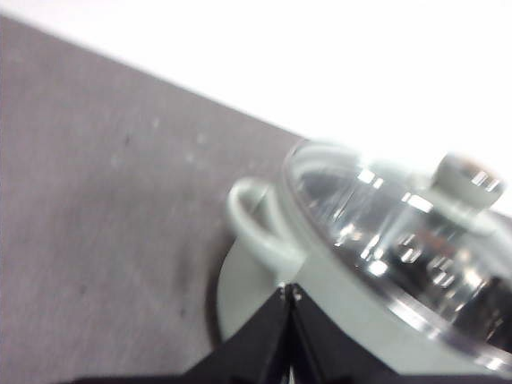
the lid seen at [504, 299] sideways correction	17.4cm to the right
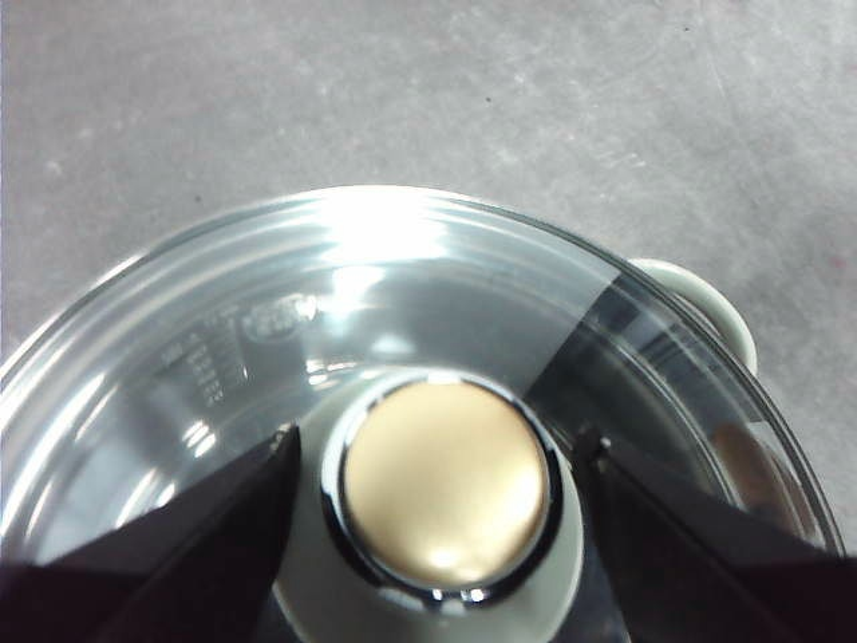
the lid seen at [224, 334] sideways correction	7.2cm to the left
